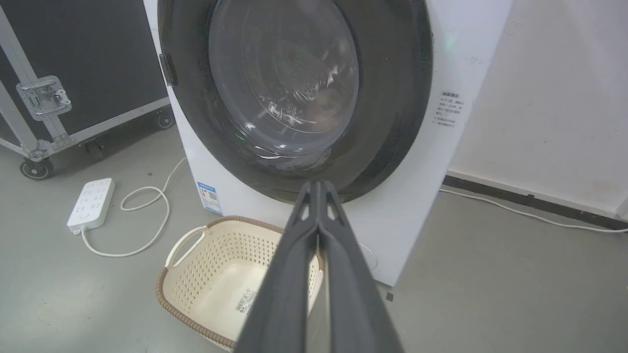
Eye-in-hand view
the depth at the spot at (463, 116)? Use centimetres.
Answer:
roughly 32 centimetres
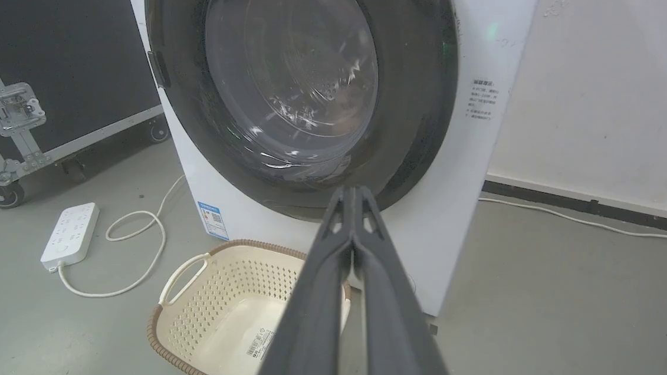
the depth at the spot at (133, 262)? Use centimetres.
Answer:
roughly 76 centimetres
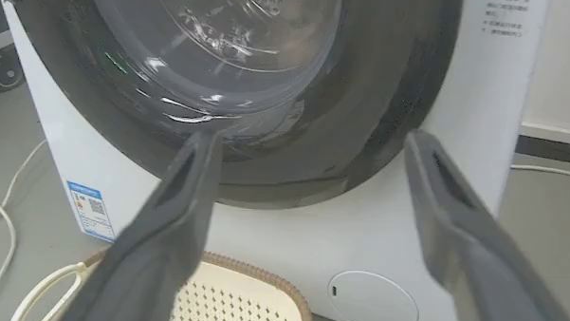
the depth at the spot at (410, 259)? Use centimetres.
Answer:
roughly 52 centimetres
